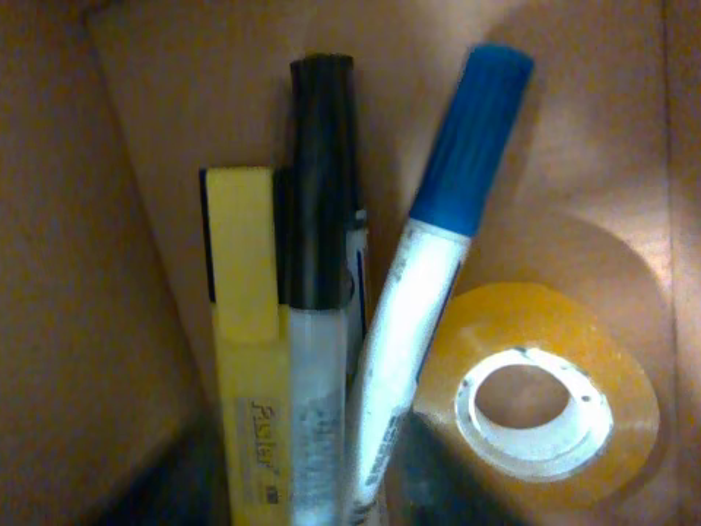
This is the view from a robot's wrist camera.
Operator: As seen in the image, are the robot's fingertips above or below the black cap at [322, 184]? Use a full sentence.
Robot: The robot's fingertips appear below the black cap at [322, 184] in the image.
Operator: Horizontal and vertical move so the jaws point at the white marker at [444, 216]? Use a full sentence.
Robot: To face the white marker at [444, 216] head-on, the hand should translate 28mm to the right and 37mm up.
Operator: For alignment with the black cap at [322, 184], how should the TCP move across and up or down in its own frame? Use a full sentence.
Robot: In the end effector's frame, pointing the fingers straight at the black cap at [322, 184] calls for a shift of 2mm to the right and 44mm up.
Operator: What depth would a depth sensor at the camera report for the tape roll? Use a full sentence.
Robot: Looking through the camera, the tape roll is about 121mm away.
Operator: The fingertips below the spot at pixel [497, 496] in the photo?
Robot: No.
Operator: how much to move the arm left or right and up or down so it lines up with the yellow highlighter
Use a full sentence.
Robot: Along its own axes, the gripper should go toward the yellow highlighter by 17mm to the left and 42mm up.
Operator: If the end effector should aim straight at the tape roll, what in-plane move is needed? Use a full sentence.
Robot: In the wrist camera view, aligning the jaws with the tape roll takes a move of 62mm to the right and 27mm down.
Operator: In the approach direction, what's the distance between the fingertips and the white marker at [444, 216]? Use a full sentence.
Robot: Looking down the gripper's axis, the fingertips are behind the white marker at [444, 216] by 25mm.
